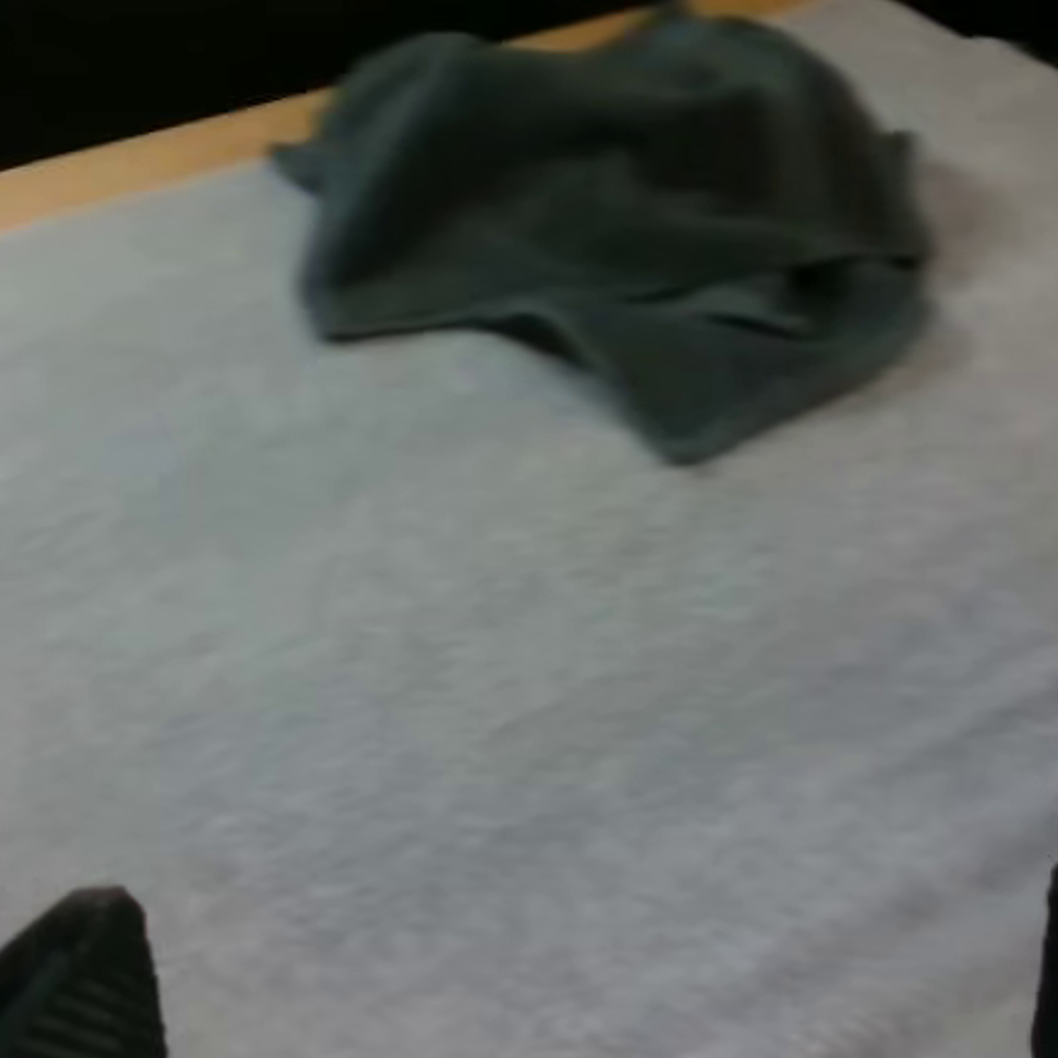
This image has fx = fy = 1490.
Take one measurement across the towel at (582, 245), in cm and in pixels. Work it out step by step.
Actual span ≈ 27.9 cm
Opposite edges: (300, 282), (917, 203)
Apparent span = √((917 - 300)² + (282 - 203)²) = 622 px
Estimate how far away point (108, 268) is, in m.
0.644
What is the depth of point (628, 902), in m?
0.425
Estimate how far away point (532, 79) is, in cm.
61.1
